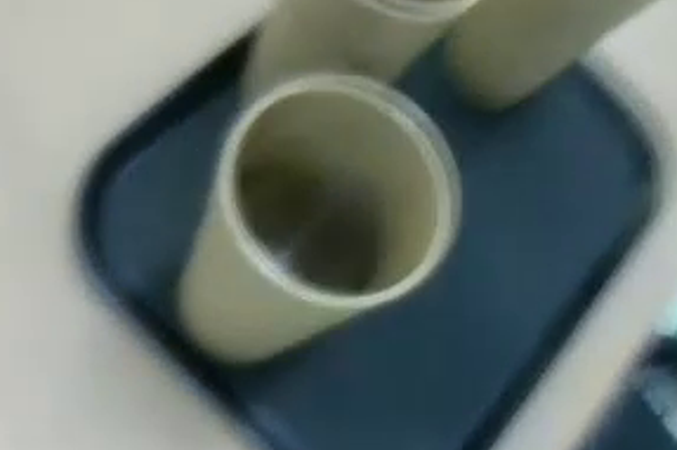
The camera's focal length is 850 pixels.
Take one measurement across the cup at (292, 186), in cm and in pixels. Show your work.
Real size ≈ 8.4 cm
Endpoints: (255, 101), (350, 317)
Size in the image = √((350 - 255)² + (317 - 101)²) = 236 px
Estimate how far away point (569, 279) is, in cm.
53.6
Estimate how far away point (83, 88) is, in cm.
43.2
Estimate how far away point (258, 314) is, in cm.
31.8
